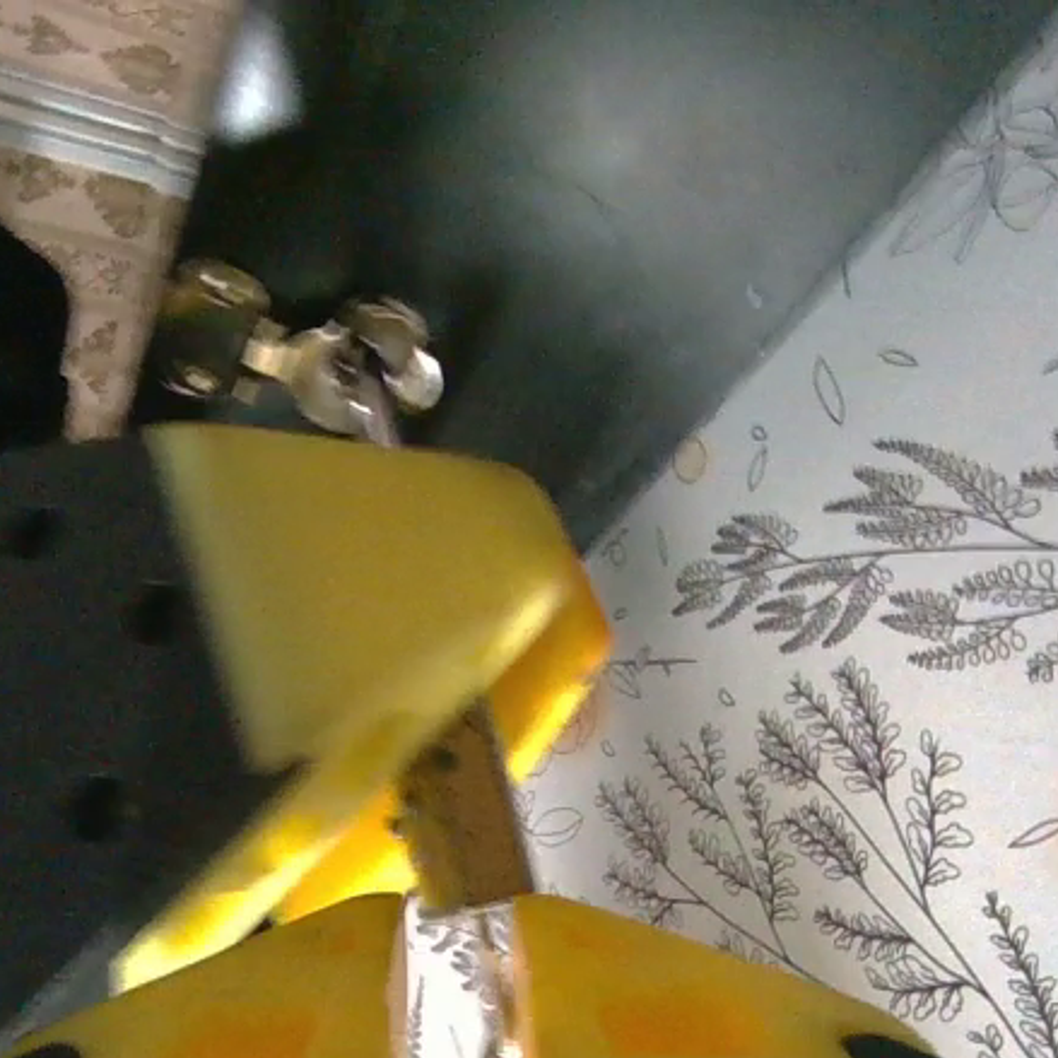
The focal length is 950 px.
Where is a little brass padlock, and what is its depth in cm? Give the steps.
Pixel: (463, 820)
Opposite edges: (434, 742), (480, 904)
Apparent size = sqrt((480 - 434)**2 + (904 - 742)**2) = 168 px
Real size ~ 1.7 cm
Distance from the camera = focal length * real size / apparent size = 950 * 1.7 / 168 = 9.6 cm
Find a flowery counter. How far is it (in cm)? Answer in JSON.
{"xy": [967, 603], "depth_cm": 13.9}
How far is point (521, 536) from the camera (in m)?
0.095
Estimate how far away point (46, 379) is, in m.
0.159
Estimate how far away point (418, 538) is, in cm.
9.0
